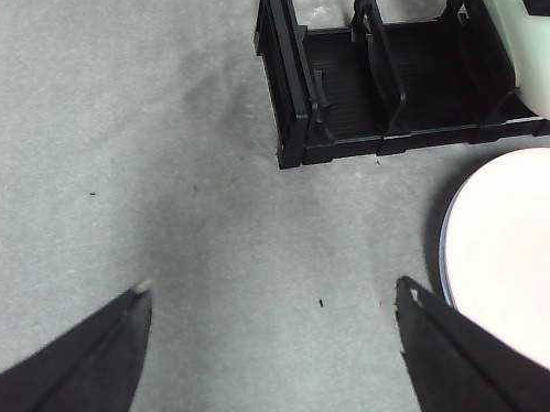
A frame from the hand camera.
* **the pink plate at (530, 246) forward offset from the fingertips along the gripper's axis (centimetres):** 23.6
* **L/R offset from the gripper to the pink plate (centimetres; use signs: + is right):** 19.3
